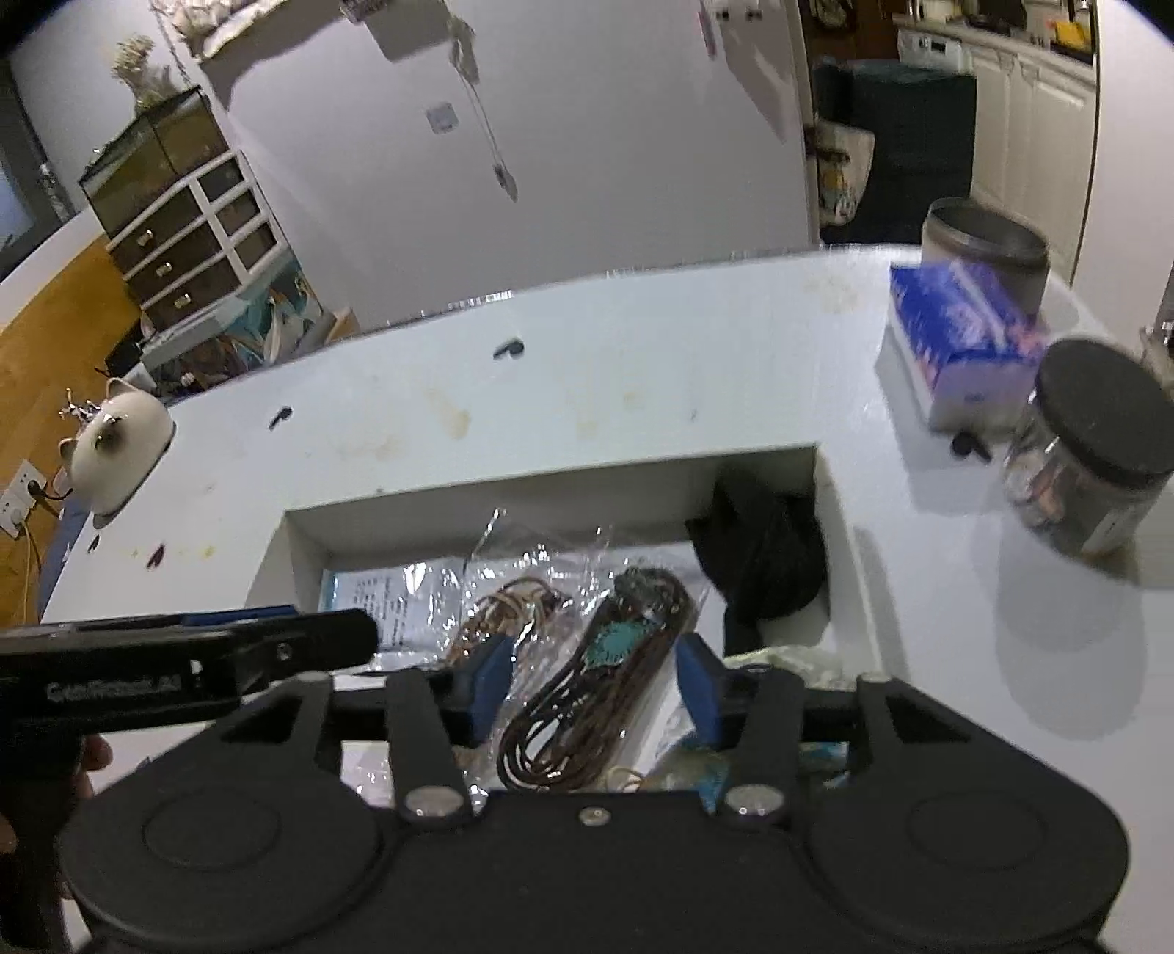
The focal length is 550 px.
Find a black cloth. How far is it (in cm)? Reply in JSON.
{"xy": [764, 558], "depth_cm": 23.7}
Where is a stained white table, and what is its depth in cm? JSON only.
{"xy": [588, 382], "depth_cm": 38.8}
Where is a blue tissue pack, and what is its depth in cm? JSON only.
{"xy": [962, 338], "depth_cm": 24.9}
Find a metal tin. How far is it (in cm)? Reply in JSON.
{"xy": [984, 243], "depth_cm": 29.4}
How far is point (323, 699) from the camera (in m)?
0.076
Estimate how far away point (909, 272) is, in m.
0.302
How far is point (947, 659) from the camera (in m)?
0.209
